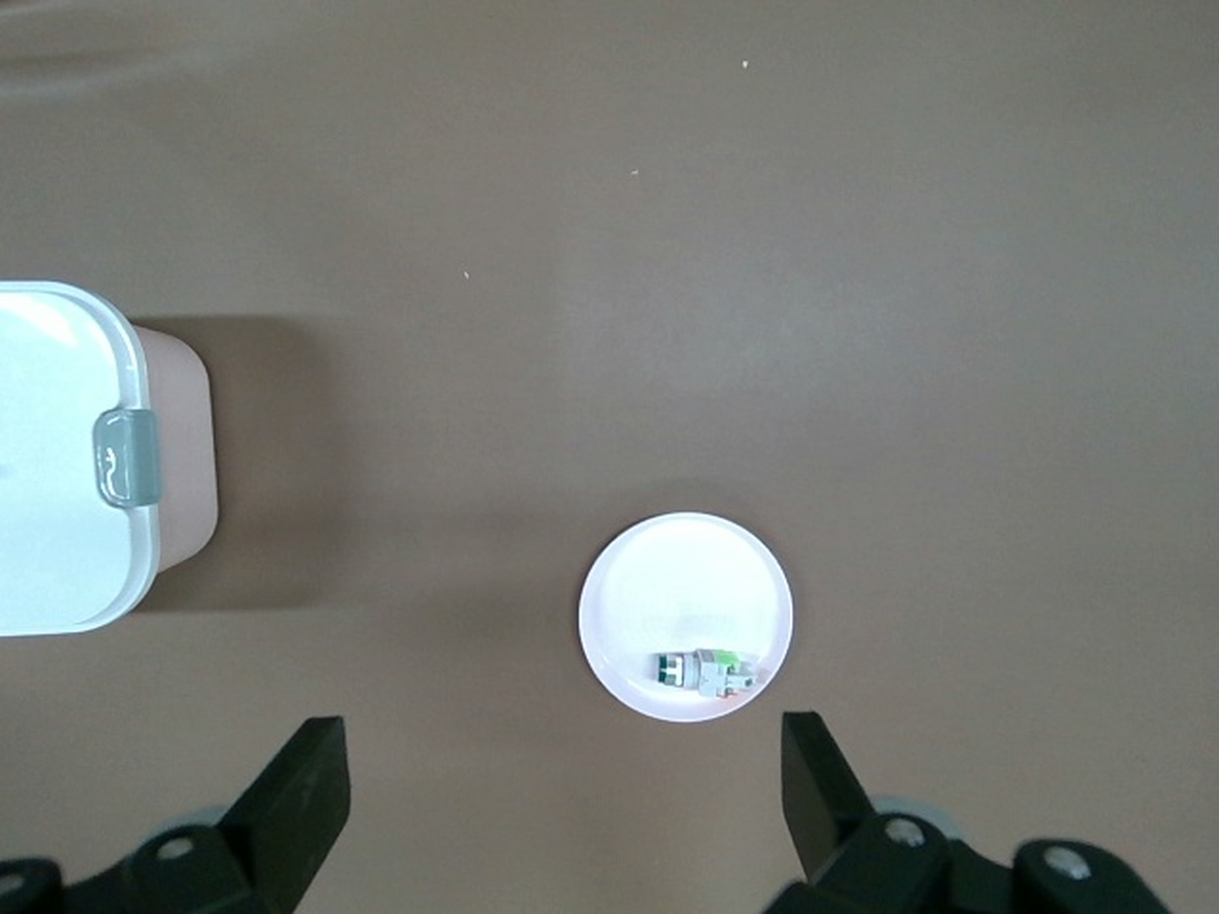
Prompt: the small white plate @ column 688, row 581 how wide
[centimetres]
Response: My estimate is 18.3 cm.

